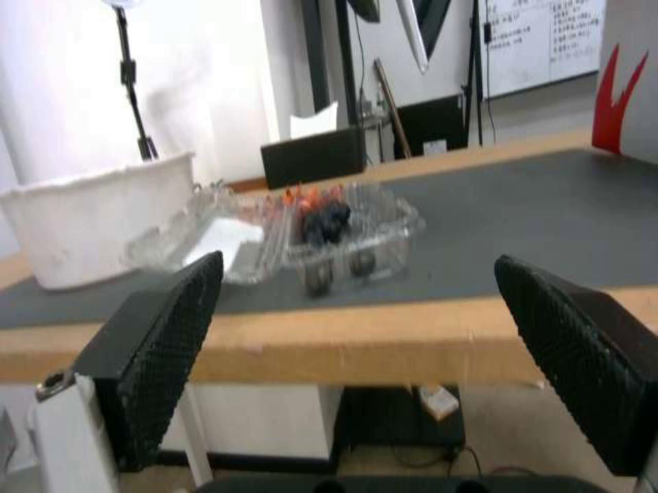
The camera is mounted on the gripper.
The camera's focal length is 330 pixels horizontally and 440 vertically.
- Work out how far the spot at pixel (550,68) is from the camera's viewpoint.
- 217.7 centimetres.
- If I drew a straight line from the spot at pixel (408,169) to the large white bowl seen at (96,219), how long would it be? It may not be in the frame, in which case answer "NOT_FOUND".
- 49.1 centimetres.
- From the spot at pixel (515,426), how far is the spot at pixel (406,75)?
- 200.8 centimetres.
